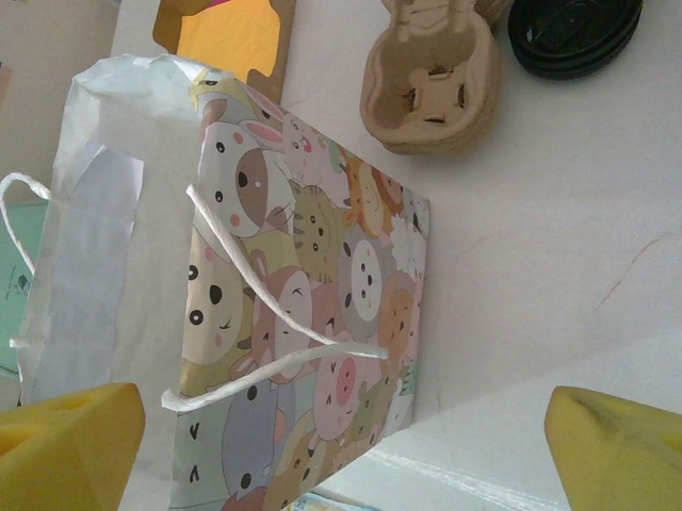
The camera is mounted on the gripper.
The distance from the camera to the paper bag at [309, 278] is 21.2 cm.
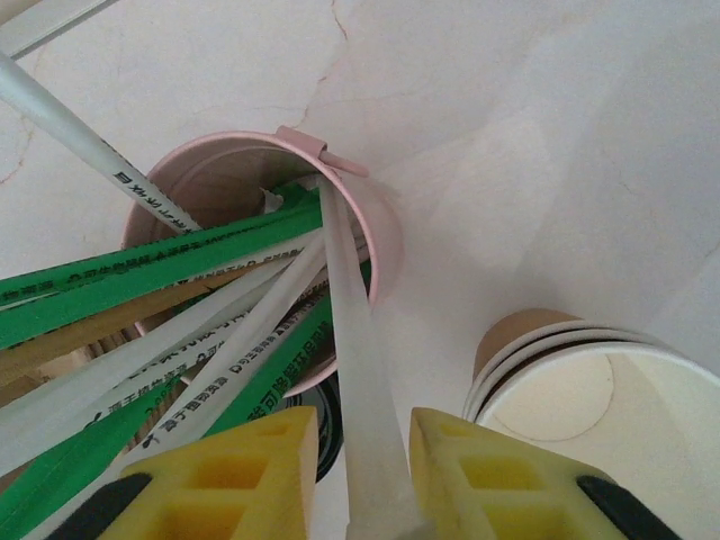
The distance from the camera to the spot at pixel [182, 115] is 27.0 cm.
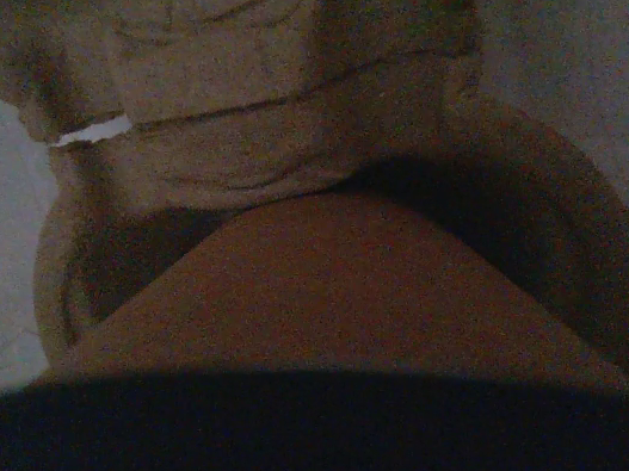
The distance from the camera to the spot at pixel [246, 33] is 8.6 cm.
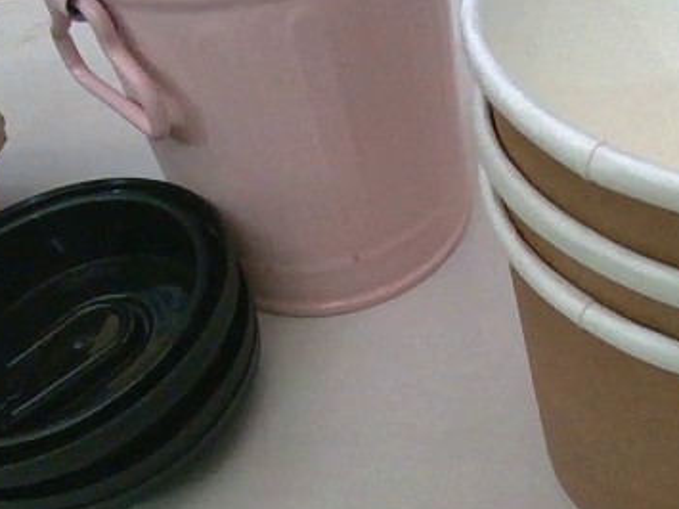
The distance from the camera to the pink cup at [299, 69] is 17.1 cm.
